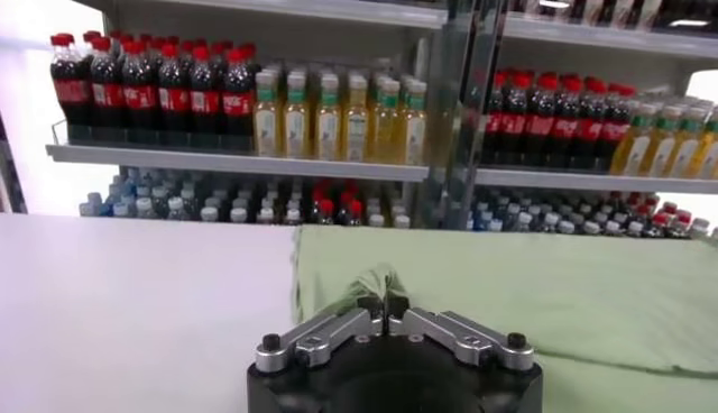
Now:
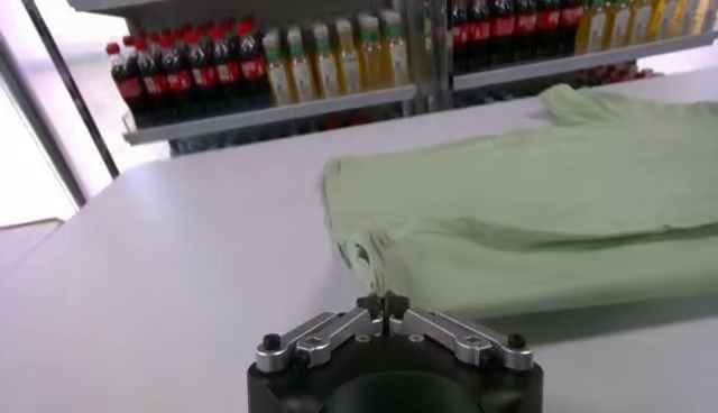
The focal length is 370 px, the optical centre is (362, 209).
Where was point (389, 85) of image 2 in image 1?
[398, 161]
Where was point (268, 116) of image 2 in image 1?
[244, 164]
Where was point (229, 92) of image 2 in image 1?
[202, 125]
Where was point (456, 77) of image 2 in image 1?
[478, 169]
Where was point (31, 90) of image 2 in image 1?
out of view
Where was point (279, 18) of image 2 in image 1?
[284, 56]
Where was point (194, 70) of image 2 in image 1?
[161, 89]
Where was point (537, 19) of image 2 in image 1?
[578, 127]
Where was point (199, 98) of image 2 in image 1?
[161, 123]
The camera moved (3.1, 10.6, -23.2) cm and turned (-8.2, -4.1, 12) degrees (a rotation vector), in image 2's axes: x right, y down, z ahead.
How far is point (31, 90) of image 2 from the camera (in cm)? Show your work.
Match in image 1: out of view, so can't triangulate
Depth ≈ 159.3 cm
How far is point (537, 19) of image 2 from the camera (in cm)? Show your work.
Match in image 1: (578, 127)
Lens distortion: small
Without the rotation = (578, 127) rotated by (8.2, 4.1, -12) degrees = (598, 13)
Shift in x = 598 − 537 = 61 px
Pixels from centre = 598 − 362 = 236 px
Depth = (focal length × move right − pixels from centre × move ahead) / shift = (370 × 3.1 − 236 × (-23.2)) / 61 = (1147 − (-5475.2)) / 61 = 6622.2 / 61 = 108.6 cm
